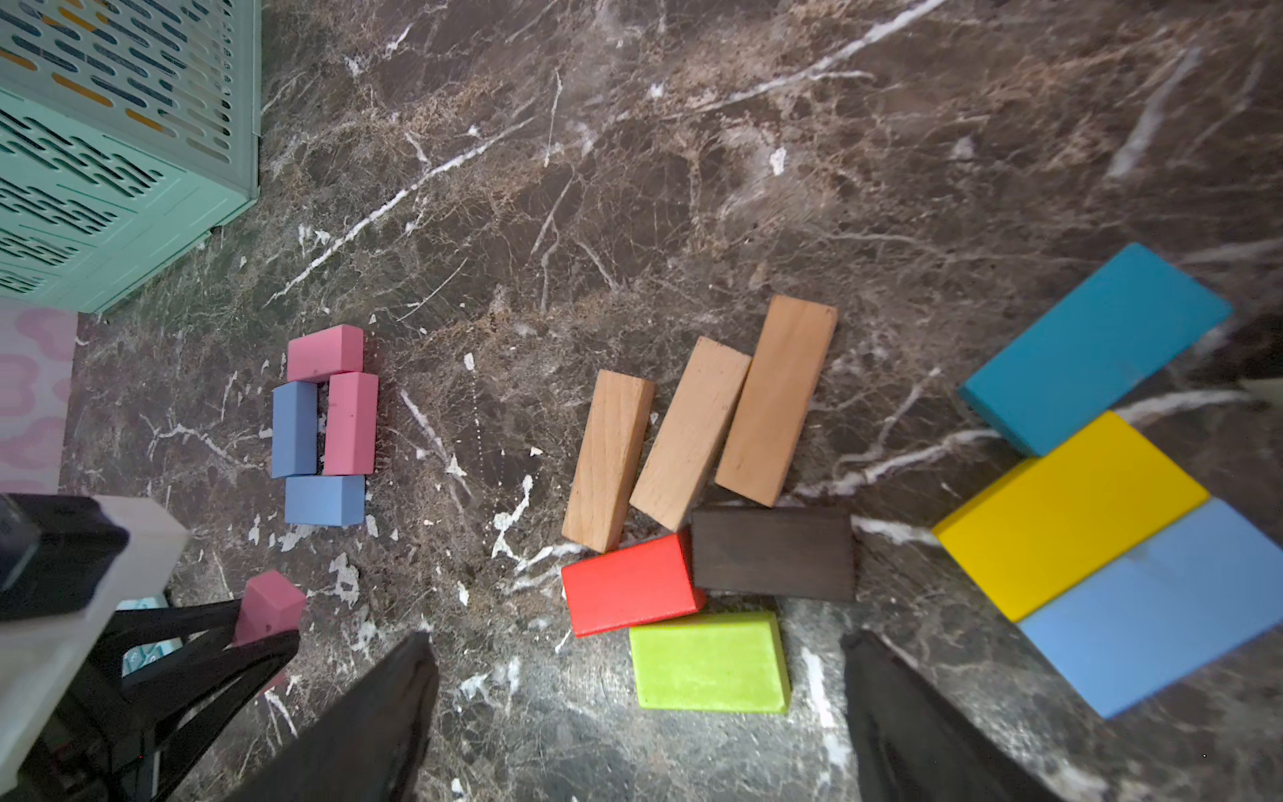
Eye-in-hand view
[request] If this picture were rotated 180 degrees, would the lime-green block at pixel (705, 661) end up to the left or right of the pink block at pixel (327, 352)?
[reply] left
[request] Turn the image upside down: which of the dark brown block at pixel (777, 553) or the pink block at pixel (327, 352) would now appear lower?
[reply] the pink block
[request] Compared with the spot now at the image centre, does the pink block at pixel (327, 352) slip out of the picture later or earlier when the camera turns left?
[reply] later
